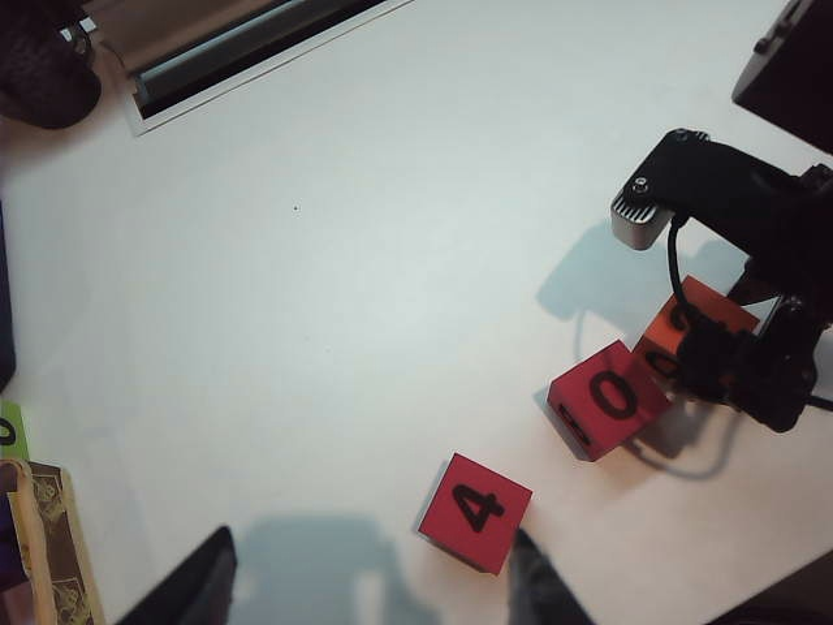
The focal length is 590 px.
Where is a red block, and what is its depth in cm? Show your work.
Position in the image: (473, 517)
Opposite edges: (456, 553), (496, 473)
Size in pixels = √((496 − 456)² + (553 − 473)²) = 89 px
True size ≈ 5.0 cm
Depth = focal length × true size ÷ size in pixels = 590 × 5.0 ÷ 89 = 33.1 cm
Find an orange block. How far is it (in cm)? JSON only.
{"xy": [657, 345], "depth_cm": 35.2}
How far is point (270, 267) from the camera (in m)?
0.479
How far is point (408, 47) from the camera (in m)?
0.546
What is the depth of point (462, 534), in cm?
34.0
